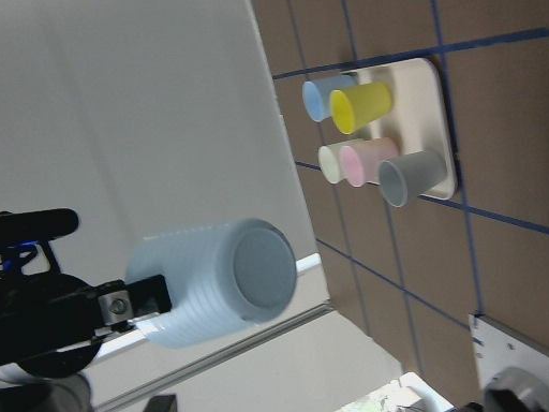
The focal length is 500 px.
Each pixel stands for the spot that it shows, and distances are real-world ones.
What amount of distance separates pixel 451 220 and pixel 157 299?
0.546 m

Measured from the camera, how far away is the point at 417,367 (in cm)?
97.9

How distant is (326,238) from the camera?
3.808ft

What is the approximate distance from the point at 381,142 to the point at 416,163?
0.112 meters

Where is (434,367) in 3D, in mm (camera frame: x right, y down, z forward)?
(302, 304, 920)

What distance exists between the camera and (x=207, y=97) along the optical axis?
4.008ft

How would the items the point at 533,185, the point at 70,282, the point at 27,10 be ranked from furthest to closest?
the point at 27,10
the point at 533,185
the point at 70,282

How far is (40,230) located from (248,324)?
19.0 centimetres

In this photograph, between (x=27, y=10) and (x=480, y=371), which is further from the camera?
(x=27, y=10)

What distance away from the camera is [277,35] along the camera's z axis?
40.55 inches

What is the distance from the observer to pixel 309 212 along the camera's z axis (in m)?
1.193

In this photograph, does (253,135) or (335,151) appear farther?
(253,135)

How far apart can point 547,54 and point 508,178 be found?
0.514ft

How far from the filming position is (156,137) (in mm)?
1200

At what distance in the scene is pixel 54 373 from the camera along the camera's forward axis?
0.310m

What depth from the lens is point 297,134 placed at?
1106mm

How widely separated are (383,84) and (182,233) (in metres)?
0.531

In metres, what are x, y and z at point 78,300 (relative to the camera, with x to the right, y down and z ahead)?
(-0.108, 0.052, 0.277)

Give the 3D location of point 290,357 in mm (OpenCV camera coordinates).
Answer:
(46, 454, 1476)

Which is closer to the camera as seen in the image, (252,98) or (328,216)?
(328,216)

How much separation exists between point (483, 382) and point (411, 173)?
0.367 m

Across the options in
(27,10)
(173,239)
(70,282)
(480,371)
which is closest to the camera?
(173,239)

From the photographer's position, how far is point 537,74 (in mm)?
512
